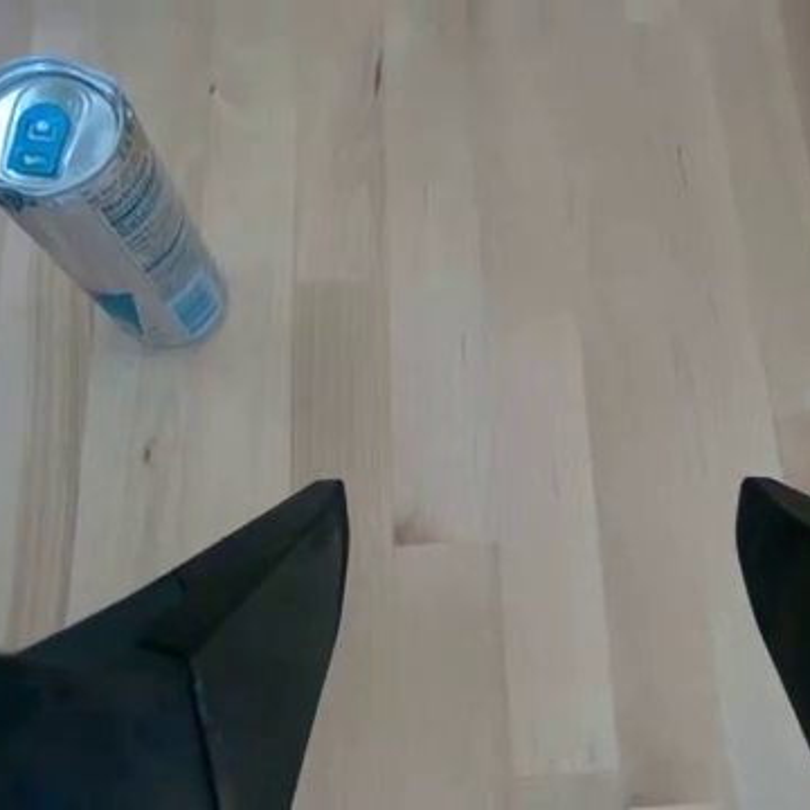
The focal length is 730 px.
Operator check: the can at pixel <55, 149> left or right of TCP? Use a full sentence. Aligning the TCP with the can at pixel <55, 149> requires a shift to the left.
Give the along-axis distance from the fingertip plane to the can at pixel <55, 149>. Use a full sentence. The can at pixel <55, 149> lies ahead of the gripper tips, along the gripper axis, by 0.144 metres.
